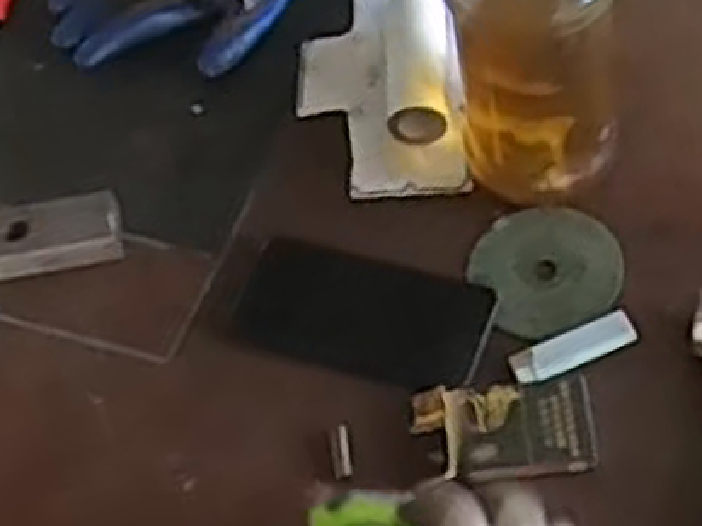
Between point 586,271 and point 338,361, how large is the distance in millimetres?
162

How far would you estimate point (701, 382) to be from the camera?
73.5cm

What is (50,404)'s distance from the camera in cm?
81.3

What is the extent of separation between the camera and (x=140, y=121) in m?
0.923

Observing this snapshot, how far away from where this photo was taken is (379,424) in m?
0.758

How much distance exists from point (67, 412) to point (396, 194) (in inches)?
9.84

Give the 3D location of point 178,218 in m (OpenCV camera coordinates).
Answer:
(-0.113, -0.028, 0.889)

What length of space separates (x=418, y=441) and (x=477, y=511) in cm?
15.8

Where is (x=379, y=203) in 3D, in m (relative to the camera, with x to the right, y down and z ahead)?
(0.020, -0.038, 0.863)

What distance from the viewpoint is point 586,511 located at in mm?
714

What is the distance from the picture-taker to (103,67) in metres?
0.946

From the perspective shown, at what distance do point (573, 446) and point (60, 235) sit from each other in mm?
360

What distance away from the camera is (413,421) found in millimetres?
750

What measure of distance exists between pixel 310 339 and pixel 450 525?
242 mm

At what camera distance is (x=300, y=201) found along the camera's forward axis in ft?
2.841

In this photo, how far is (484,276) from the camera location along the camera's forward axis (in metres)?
0.808

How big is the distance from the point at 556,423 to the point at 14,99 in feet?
1.514

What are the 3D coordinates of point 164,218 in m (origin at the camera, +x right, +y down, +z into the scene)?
(-0.122, -0.028, 0.893)
